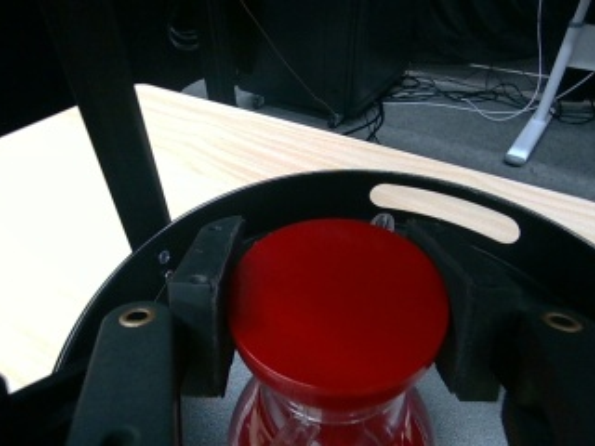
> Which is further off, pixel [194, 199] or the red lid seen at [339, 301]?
pixel [194, 199]
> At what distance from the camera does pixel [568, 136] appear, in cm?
About 162.2 cm.
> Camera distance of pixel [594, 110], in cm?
Roughly 174.4 cm.
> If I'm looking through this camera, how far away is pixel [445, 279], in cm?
8.0 cm or so.
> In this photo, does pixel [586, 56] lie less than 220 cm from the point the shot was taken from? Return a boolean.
true
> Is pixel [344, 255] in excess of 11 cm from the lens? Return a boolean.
false
